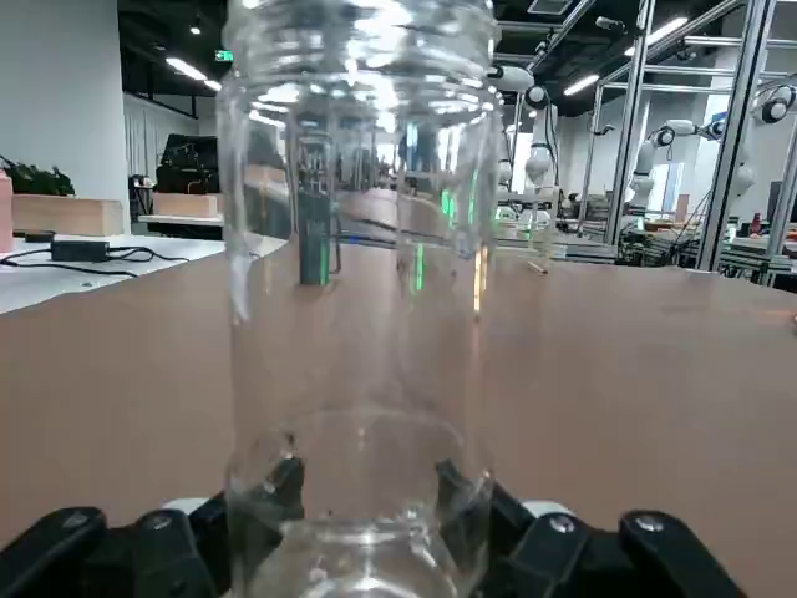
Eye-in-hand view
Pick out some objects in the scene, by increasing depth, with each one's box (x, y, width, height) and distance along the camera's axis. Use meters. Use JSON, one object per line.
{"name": "black power adapter", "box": [51, 240, 59, 23], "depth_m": 0.873}
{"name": "pink bottle", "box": [0, 169, 14, 84], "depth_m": 0.924}
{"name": "wooden box", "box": [12, 194, 113, 43], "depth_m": 1.239}

